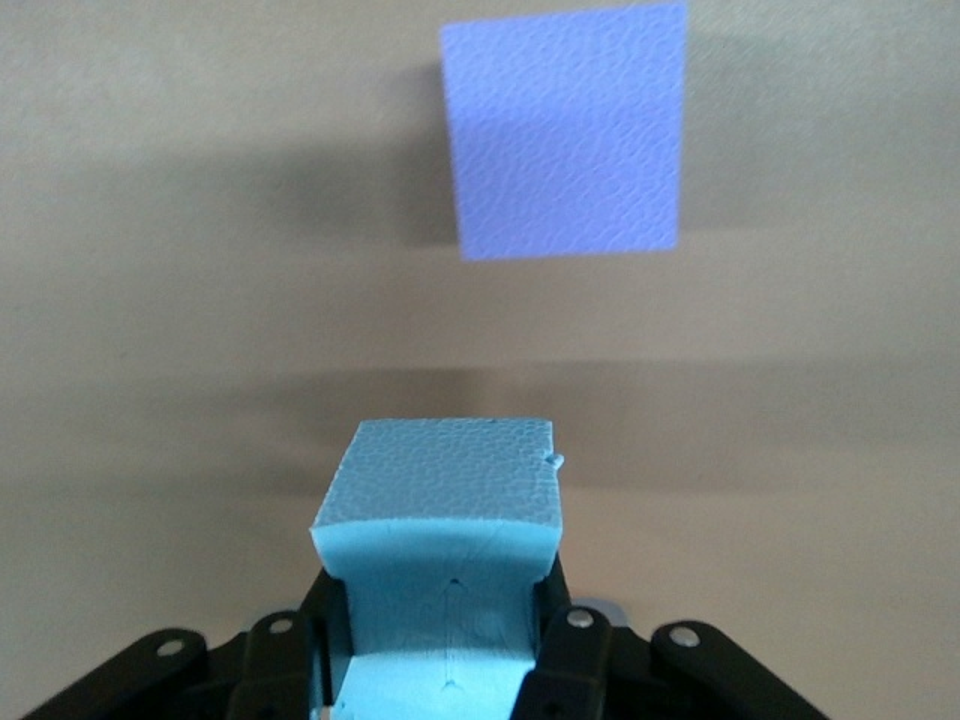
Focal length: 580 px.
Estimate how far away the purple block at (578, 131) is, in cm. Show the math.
Actual size ≈ 6.0 cm
Opposite edges: (449, 142), (681, 124)
Size in the image = √((681 − 449)² + (142 − 124)²) = 233 px
Depth = focal length × actual size ÷ size in the image = 580 × 6.0 ÷ 233 = 14.9 cm
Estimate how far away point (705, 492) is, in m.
0.264
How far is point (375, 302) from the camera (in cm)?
24.3
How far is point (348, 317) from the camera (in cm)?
24.8
